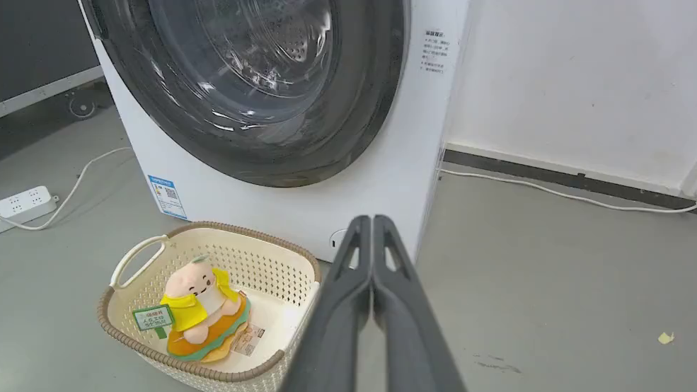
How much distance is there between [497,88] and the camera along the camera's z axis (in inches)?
36.21

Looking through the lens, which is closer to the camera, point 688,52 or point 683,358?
point 683,358

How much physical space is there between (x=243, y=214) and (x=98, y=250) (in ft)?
1.178

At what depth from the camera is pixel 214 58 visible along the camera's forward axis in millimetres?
586

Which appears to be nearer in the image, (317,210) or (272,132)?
(272,132)

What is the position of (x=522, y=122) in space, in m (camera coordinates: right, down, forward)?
(0.484, -0.204, 0.948)

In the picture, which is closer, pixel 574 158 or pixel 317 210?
pixel 317 210

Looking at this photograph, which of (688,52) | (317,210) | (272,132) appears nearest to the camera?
(272,132)

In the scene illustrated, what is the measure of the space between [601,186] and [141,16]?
1.149m

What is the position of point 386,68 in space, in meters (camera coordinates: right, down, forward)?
(0.043, -0.144, 0.397)

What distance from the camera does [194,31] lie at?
0.571 m

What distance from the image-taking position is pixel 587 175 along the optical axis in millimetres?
955

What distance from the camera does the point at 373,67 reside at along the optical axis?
404 millimetres

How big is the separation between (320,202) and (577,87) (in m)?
0.721

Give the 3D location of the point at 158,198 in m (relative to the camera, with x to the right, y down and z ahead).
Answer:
(-0.431, 0.005, 0.804)

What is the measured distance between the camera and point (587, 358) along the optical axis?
1.950 ft

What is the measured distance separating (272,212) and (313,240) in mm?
98

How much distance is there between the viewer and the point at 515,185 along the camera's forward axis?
1.017 metres

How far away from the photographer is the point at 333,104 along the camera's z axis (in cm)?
45.6

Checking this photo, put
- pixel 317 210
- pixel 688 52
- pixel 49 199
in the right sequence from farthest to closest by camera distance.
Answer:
1. pixel 49 199
2. pixel 688 52
3. pixel 317 210

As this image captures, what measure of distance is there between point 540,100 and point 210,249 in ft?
2.873

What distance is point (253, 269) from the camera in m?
0.660

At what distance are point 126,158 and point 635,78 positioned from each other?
141.3cm
